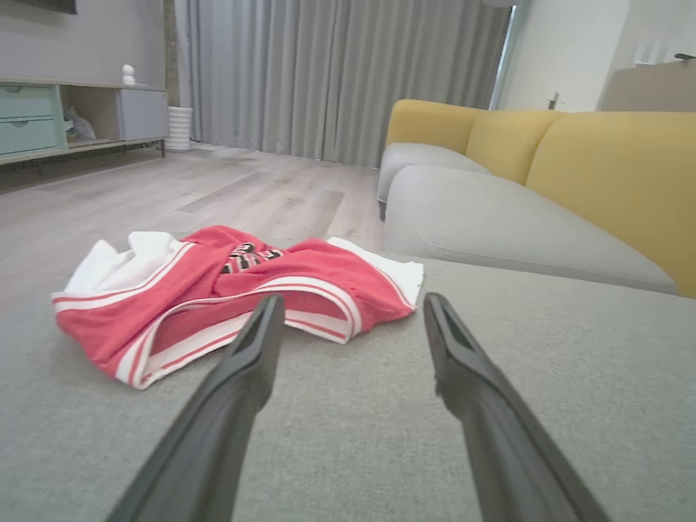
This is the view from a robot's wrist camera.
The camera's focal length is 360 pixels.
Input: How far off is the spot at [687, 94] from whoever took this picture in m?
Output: 1.17 meters
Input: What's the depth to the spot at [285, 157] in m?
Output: 3.61 meters
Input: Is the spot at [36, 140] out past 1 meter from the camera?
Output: yes
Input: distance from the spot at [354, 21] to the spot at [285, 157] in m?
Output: 1.39 meters
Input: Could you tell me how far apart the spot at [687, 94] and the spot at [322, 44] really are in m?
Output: 3.01 meters
